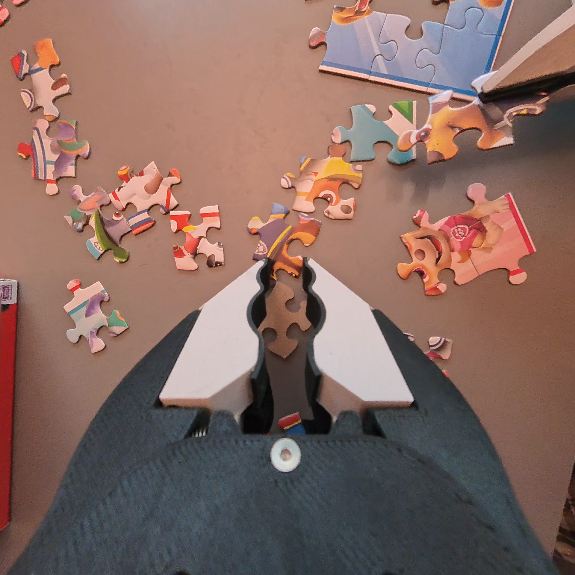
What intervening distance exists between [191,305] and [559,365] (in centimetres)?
22.6

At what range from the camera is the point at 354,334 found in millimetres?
83

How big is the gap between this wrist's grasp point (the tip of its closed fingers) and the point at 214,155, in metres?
0.085

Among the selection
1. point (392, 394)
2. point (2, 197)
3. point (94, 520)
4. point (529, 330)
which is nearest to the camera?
point (94, 520)

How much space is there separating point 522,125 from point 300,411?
0.217 meters

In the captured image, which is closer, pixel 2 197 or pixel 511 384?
pixel 511 384

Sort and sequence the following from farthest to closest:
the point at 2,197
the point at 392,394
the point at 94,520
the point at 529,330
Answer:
the point at 2,197
the point at 529,330
the point at 392,394
the point at 94,520

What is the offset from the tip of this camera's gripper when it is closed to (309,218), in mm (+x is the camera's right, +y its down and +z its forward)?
(14, -28, 1)

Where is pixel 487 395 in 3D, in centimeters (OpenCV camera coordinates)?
(12.0, 6.5, 14.5)

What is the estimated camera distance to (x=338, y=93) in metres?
0.149

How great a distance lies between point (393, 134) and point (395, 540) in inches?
6.97

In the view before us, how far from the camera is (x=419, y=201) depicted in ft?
0.481

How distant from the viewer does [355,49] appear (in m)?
0.147

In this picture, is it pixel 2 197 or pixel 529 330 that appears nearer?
pixel 529 330

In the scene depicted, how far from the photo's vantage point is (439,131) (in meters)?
0.118

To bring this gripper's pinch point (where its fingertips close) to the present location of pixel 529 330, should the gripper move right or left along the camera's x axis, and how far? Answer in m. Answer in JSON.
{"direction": "right", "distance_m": 0.143}

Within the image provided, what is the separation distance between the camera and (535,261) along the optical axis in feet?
0.463

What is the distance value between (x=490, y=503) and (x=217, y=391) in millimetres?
62

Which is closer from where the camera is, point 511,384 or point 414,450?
point 414,450

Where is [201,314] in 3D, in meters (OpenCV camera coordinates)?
(-0.033, 0.010, 0.092)

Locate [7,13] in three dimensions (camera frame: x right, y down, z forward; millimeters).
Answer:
(-193, -189, 166)

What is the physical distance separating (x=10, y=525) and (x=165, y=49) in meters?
0.354

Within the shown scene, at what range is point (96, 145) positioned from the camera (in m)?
0.165

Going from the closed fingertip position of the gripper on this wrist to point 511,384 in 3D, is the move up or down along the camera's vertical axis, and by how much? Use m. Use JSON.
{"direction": "down", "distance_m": 0.073}

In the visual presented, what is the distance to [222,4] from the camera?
0.503 ft

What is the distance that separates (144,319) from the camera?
164 millimetres
